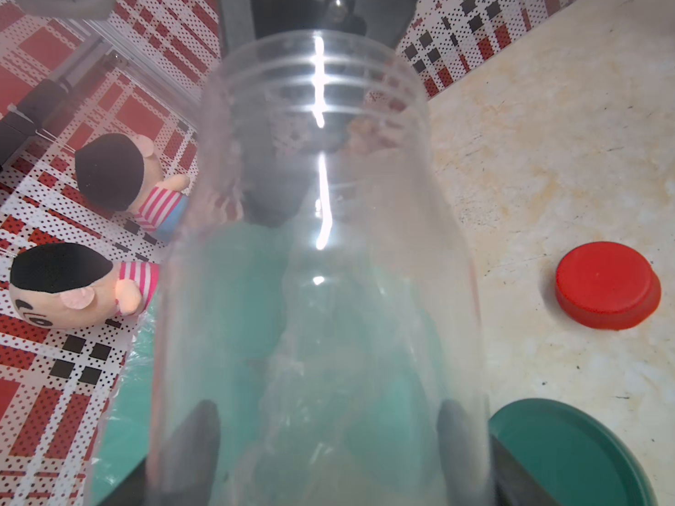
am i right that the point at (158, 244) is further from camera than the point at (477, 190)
yes
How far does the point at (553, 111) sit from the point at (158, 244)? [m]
about 0.638 metres
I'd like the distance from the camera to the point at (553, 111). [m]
about 0.403 metres
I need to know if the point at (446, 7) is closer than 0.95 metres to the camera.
yes
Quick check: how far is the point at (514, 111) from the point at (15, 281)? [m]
about 0.650 metres
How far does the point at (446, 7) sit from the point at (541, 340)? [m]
about 0.521 metres
